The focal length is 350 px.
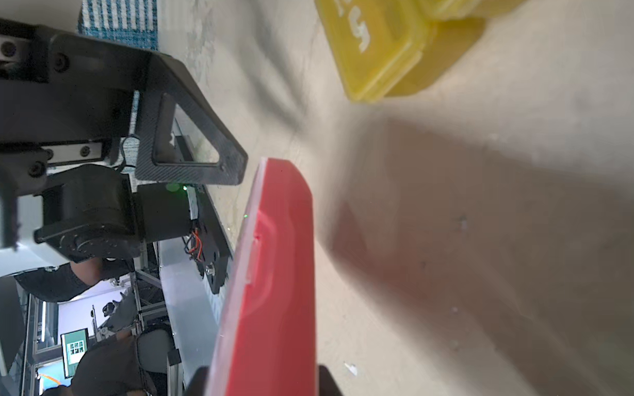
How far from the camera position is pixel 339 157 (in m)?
0.15

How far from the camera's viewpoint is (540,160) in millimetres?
88

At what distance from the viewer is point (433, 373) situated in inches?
4.97

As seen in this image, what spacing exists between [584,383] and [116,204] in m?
0.35

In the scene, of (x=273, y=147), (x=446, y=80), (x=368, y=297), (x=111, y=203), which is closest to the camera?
(x=446, y=80)

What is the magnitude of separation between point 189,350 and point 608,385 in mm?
602

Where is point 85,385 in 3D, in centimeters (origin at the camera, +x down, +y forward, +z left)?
(117.0, 211.5, 153.6)

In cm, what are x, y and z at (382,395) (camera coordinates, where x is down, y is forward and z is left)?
(7.6, 15.1, -2.6)

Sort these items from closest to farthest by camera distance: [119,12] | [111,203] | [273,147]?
[273,147], [111,203], [119,12]

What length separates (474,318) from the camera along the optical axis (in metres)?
0.11

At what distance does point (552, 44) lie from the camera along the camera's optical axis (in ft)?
0.27

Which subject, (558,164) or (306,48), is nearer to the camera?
(558,164)

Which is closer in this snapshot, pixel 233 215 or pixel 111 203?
pixel 233 215

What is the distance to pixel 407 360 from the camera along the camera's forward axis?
136 millimetres

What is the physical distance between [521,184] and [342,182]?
0.07m

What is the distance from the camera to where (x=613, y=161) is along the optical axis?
0.254 feet

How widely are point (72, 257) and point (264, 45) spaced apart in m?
0.26

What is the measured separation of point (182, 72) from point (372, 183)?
4.31 inches

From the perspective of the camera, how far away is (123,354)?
2270 millimetres

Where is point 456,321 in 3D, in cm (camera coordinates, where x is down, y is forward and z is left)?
(3.5, 11.5, -4.1)

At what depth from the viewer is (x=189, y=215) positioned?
0.37 meters

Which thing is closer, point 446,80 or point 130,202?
point 446,80

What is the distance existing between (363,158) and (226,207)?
0.20 meters
